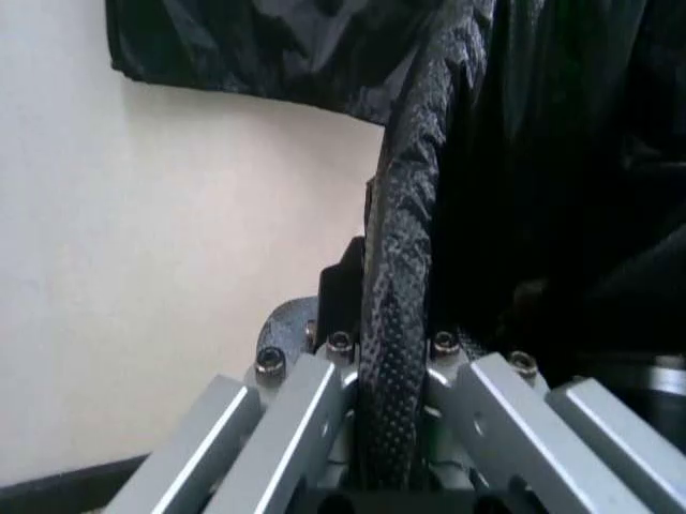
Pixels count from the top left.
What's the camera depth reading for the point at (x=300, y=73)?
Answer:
0.322 m.
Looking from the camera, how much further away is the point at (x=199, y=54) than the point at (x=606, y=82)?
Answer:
0.161 m.
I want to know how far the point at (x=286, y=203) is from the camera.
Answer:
0.394 m.
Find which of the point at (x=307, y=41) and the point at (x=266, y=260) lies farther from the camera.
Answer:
The point at (x=266, y=260).
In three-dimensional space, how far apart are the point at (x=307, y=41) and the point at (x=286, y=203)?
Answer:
0.133 m.
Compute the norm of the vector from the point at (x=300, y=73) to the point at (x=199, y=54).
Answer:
0.088 m.
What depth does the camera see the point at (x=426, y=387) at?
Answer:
0.093 m.
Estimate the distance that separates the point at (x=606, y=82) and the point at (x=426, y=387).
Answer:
0.123 m.
